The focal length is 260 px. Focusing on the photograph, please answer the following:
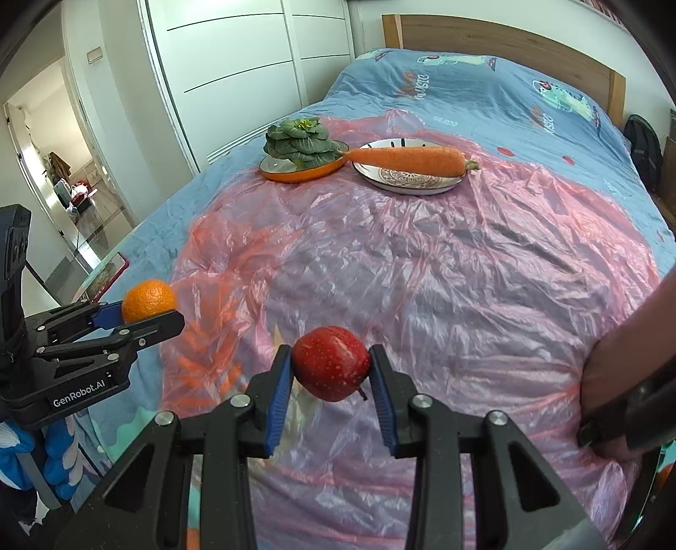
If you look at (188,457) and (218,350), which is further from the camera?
(218,350)

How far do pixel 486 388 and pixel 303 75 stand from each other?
59.30 inches

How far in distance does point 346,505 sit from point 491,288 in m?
0.222

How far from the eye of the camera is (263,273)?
0.277m

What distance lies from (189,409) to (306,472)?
0.120 meters

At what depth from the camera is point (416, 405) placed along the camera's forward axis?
75 mm

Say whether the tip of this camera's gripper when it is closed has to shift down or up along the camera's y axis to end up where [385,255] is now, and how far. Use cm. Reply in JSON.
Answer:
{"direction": "up", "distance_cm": 6.6}

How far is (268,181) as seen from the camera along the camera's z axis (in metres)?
0.414

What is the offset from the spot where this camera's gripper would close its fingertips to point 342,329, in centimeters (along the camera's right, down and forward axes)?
(0.4, -1.6, -1.3)

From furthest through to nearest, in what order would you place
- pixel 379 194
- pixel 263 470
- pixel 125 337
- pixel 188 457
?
pixel 379 194, pixel 263 470, pixel 125 337, pixel 188 457

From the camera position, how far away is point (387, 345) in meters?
0.208

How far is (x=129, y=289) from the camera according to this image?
321 millimetres

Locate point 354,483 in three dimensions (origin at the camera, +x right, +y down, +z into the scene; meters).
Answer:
(0.017, 0.138, 0.142)

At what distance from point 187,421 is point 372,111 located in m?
0.857

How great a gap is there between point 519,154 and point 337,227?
47.4cm

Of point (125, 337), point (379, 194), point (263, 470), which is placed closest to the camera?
point (125, 337)

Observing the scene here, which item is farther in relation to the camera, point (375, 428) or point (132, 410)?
point (132, 410)

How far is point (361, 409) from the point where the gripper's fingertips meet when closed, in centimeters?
7.9

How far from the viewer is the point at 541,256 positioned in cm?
22.1

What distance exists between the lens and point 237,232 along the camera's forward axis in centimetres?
32.7

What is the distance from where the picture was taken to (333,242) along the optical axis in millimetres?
292

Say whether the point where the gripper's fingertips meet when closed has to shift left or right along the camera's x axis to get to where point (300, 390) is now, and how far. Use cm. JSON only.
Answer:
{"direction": "left", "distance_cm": 2.5}

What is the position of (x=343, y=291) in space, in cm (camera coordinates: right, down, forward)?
(1.2, 0.7, 24.8)

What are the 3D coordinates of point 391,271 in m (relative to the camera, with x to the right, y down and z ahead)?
(0.061, -0.013, 0.254)

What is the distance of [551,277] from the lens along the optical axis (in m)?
0.202

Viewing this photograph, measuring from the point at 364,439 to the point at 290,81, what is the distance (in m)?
1.432
